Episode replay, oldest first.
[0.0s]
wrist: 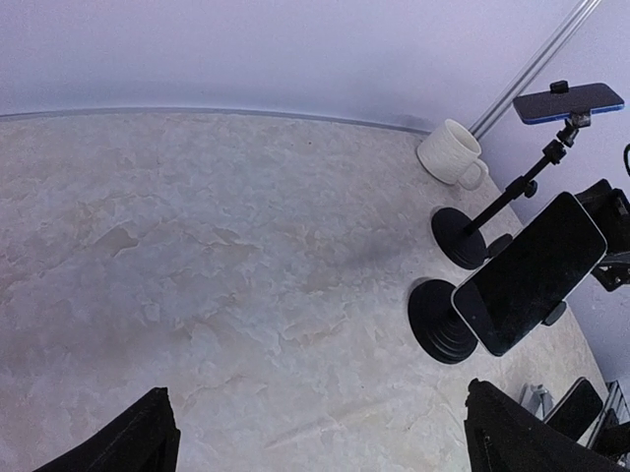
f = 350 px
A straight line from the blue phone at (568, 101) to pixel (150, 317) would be 20.3 inches long.
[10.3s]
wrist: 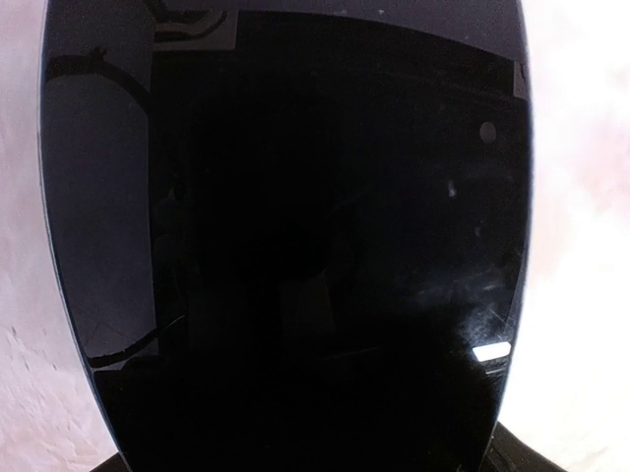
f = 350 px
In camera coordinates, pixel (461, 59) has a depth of 2.2 inches.
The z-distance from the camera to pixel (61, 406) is 4.2 inches.
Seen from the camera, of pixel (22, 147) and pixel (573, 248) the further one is pixel (573, 248).
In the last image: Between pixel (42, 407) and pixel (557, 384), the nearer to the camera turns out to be pixel (42, 407).
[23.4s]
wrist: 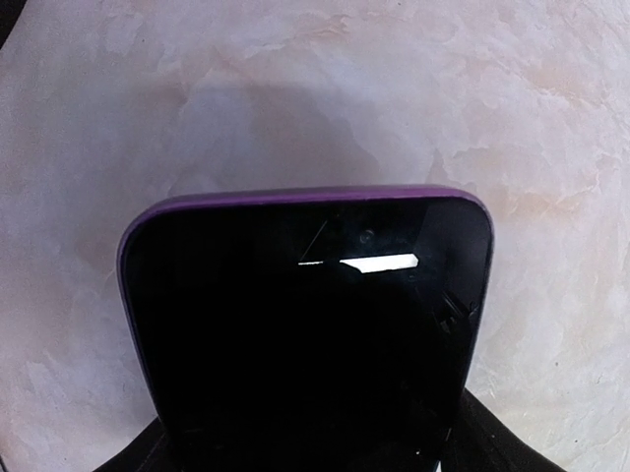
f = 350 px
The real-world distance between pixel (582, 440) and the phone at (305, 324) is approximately 6.5 inches.
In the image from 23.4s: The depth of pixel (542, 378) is 4.4 inches.
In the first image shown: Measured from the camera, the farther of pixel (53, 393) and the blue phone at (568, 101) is the blue phone at (568, 101).
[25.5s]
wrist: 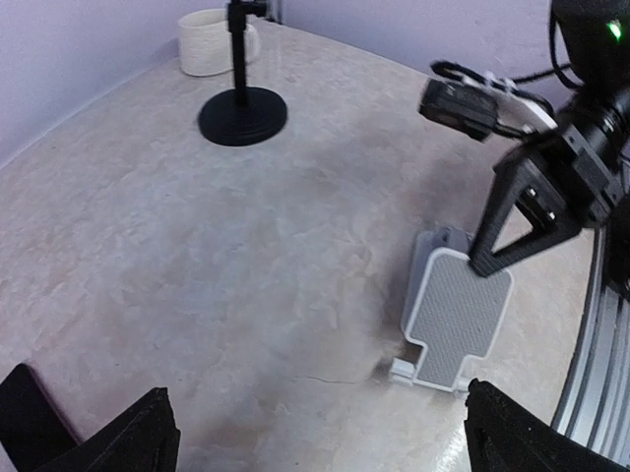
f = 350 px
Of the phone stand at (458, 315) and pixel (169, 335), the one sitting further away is pixel (169, 335).
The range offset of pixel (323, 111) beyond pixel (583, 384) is 7.9 inches.
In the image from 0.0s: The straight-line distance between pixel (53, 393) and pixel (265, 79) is 18.5 inches.
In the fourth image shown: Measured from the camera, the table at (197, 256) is 11.6 inches away.
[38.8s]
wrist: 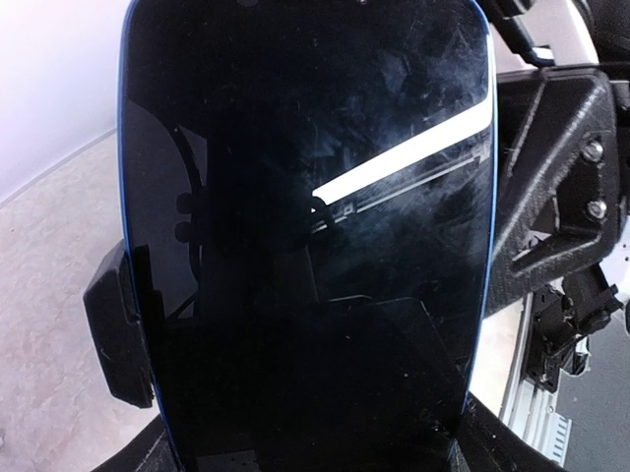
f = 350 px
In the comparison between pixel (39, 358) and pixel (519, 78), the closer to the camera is pixel (519, 78).
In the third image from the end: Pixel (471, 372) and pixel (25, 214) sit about 6.6 inches from each other.
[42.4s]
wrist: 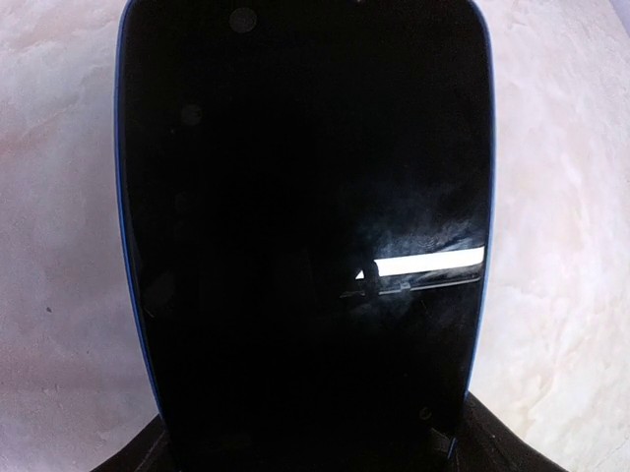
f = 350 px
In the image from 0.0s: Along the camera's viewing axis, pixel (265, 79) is 18.8 inches out.
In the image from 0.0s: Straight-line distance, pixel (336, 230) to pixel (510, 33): 22.6 inches.
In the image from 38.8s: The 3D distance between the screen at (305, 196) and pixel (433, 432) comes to 2.5 inches.
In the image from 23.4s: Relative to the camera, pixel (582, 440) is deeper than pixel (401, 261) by 1.8 inches.
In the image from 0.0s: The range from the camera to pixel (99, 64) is 13.3 inches.
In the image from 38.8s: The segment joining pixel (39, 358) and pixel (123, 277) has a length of 13.6 inches.
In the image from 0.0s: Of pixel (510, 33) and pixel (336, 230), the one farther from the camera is pixel (510, 33).
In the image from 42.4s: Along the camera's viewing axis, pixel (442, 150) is 2.4 inches out.
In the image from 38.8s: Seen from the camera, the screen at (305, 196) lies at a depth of 2.3 inches.
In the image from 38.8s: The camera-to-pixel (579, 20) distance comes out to 3.4 inches.
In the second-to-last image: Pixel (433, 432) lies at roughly 2.9 inches from the camera.
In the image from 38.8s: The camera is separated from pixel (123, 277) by 2.4 inches.
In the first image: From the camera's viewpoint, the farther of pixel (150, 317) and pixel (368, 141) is pixel (368, 141).
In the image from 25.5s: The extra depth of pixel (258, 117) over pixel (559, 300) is 4.4 inches.
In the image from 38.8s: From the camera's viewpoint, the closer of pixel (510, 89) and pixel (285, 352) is pixel (285, 352).
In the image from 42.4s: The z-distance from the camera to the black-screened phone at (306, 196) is 2.4 inches.
